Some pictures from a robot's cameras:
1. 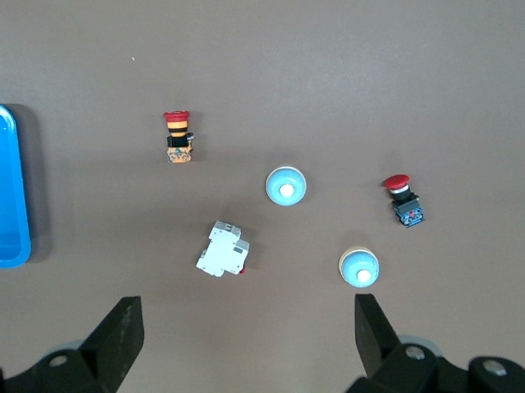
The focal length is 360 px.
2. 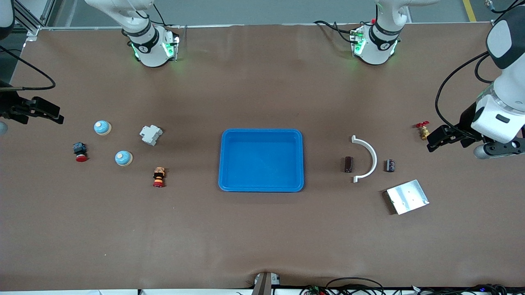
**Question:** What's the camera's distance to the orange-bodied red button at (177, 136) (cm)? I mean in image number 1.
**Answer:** approx. 54.4 centimeters

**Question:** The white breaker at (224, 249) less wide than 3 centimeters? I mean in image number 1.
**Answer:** no

